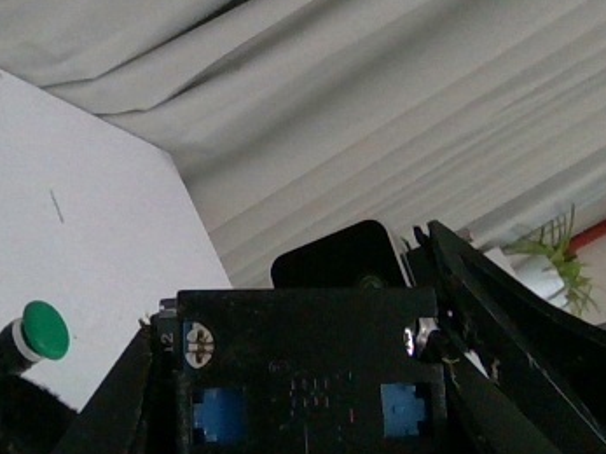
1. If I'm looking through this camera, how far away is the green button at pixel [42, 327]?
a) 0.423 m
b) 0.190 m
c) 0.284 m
a)
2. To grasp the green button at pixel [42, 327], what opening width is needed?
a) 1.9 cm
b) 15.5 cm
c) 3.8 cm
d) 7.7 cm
c)
